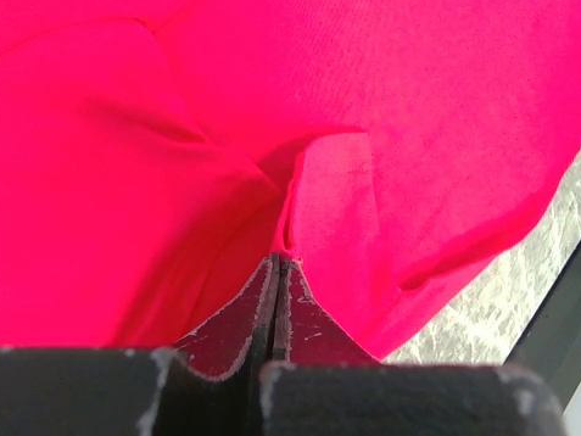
Query: Could you estimate how far the point at [296, 23] is from the camera? Answer in a sentence.
Result: It's about 0.26m away.
Query: Depth reading at the point at [534, 28]? Tell me briefly.
Result: Estimated at 0.36m.
Query: Guess how far the point at [34, 420] is from the lens. Tell me briefly.
Result: Depth: 0.03m.
